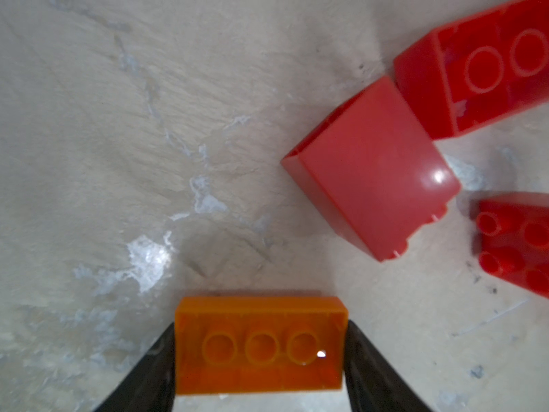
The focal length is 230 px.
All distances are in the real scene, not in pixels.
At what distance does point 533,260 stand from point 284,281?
0.091 meters

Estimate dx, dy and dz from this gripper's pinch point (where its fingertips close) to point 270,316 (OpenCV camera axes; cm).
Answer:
(0.5, -0.9, -0.8)

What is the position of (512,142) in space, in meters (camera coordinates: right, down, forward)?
(0.102, -0.026, 0.105)

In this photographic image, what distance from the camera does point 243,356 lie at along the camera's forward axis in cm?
8.7

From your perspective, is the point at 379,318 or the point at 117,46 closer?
the point at 117,46

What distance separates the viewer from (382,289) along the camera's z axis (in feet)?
0.348

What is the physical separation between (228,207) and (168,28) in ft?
0.215

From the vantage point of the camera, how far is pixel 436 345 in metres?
0.114

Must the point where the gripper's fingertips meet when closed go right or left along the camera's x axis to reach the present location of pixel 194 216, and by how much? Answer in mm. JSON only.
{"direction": "left", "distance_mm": 25}

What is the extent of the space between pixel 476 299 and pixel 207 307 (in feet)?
0.397

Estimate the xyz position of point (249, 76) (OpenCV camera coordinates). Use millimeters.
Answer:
(-10, -47, 86)

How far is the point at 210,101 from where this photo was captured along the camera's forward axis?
0.086 m

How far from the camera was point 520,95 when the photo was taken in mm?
81

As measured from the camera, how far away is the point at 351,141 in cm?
6.3

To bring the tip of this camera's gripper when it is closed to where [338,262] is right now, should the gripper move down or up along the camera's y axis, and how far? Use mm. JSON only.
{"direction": "up", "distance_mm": 26}

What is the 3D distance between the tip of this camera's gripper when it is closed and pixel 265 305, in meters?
0.014

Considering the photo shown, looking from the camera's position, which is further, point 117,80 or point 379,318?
point 379,318

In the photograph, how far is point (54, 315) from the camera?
8.8 centimetres

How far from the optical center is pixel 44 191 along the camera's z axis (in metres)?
0.082

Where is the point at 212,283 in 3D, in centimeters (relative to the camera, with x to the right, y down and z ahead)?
(-2.6, 3.0, 9.5)

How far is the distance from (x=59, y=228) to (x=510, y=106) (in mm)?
164

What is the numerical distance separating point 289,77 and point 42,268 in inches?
4.70

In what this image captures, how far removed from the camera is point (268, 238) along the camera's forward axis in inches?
3.78

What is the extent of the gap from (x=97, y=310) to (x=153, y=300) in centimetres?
2.3
